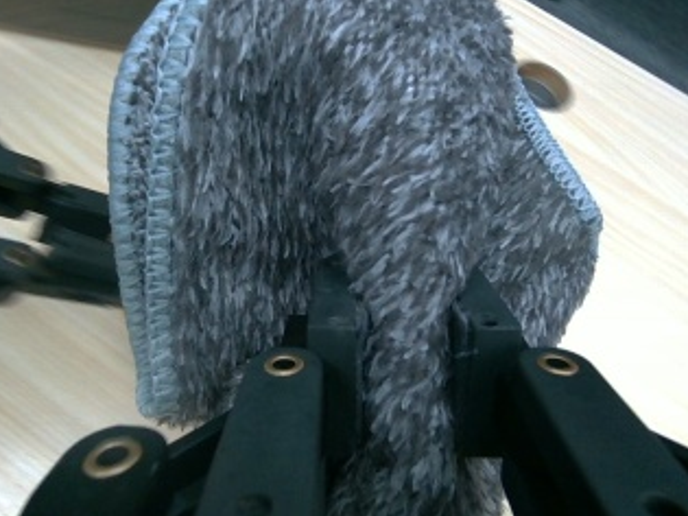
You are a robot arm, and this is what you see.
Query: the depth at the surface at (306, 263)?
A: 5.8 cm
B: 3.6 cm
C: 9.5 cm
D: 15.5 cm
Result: C
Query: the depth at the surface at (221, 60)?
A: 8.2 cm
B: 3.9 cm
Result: A
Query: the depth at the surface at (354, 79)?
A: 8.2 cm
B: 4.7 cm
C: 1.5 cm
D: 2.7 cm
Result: A
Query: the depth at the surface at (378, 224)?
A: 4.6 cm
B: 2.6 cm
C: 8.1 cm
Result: C
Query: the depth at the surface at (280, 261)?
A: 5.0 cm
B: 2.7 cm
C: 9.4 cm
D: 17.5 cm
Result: C
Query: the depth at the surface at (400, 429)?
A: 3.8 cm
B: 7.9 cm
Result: B
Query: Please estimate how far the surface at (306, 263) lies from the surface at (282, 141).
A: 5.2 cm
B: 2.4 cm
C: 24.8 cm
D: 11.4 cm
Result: B
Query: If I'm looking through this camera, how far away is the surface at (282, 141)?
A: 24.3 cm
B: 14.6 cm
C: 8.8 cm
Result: C
